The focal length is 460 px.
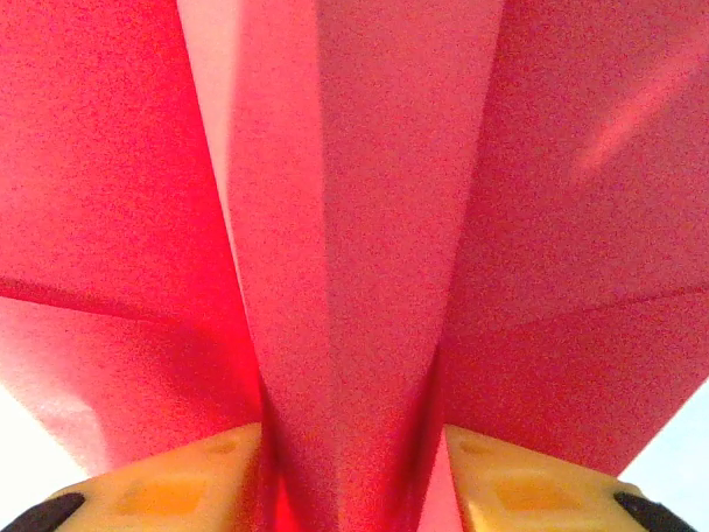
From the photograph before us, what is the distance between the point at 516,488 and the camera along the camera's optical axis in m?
0.070

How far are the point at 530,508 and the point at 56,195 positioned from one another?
0.297ft

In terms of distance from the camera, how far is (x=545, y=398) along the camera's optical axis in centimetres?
8.8

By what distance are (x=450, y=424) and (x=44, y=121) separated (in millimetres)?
87

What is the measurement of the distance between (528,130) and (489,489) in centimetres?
5.6

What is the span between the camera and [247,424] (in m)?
0.087

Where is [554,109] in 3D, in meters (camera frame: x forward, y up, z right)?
(0.075, 0.025, 0.032)

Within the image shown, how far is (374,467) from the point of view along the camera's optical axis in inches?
3.39

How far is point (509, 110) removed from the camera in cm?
7.4

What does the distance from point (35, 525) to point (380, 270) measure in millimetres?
57

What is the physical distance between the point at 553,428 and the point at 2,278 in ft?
0.341

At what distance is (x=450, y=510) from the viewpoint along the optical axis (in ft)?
0.250

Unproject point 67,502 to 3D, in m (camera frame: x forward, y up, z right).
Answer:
(0.061, -0.032, -0.040)

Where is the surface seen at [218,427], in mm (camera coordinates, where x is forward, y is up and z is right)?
(89, -32, -27)

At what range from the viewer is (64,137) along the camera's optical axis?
0.072 m

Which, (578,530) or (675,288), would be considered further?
(675,288)

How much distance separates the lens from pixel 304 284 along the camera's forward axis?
0.070 metres

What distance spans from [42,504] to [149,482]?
0.54 inches

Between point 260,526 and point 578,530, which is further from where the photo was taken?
point 260,526

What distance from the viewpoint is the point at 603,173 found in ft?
0.258
